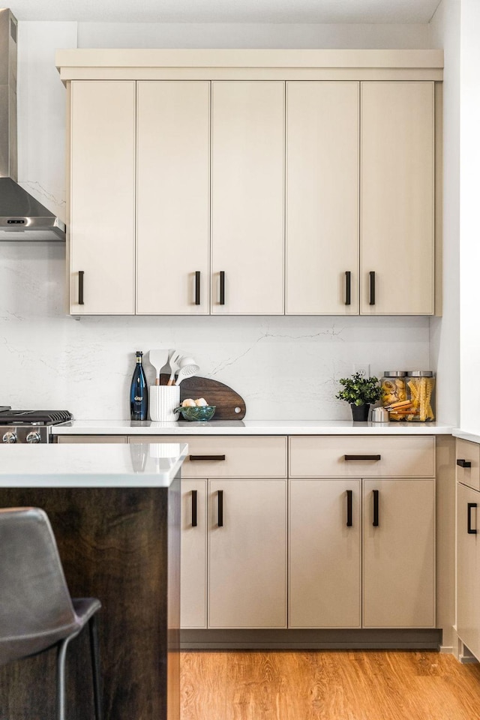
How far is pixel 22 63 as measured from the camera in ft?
11.1

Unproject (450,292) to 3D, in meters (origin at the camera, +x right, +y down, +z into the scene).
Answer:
(0.95, -0.31, 2.97)

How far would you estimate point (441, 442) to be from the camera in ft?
9.43

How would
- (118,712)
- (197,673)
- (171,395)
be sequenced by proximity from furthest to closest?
1. (171,395)
2. (197,673)
3. (118,712)

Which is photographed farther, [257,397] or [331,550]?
[257,397]

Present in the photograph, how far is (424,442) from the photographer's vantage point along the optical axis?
288 cm

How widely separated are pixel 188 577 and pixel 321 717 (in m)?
0.83

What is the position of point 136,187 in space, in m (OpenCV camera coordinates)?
(-0.49, -0.81, 3.10)

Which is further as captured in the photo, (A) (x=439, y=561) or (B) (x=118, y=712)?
(A) (x=439, y=561)

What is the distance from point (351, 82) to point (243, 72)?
51 cm

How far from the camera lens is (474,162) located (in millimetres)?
2854

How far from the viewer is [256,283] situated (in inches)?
122

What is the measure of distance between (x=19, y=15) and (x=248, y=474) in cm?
256

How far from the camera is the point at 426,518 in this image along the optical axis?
2875 millimetres

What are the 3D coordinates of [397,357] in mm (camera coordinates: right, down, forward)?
(814, -14, 3406)

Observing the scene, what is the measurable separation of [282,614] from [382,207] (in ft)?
6.24

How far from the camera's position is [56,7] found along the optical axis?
128 inches

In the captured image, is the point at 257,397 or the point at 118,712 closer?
the point at 118,712

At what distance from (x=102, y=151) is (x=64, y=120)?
1.54 ft

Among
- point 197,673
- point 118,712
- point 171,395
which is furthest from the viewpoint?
point 171,395

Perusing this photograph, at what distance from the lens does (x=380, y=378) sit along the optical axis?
3412 mm

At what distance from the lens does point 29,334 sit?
3.42 meters

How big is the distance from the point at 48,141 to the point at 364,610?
275 centimetres
